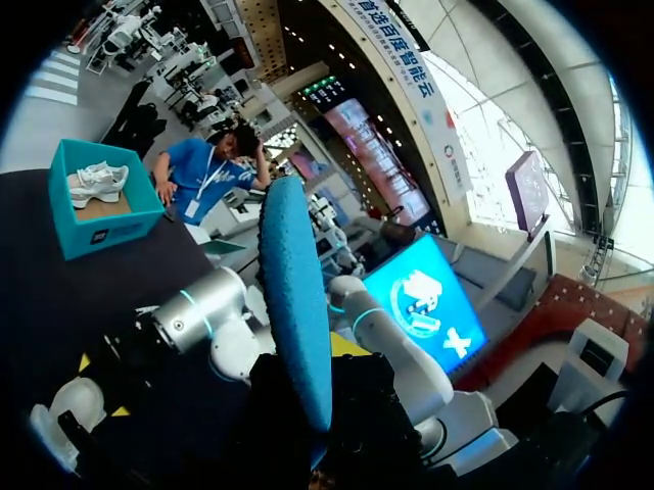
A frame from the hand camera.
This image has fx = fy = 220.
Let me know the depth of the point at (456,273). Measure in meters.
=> 3.06 m
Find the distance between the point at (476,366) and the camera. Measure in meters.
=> 1.70 m
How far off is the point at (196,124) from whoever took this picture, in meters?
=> 4.15 m
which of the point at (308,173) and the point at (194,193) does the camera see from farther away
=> the point at (308,173)
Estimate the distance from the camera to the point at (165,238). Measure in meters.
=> 0.68 m
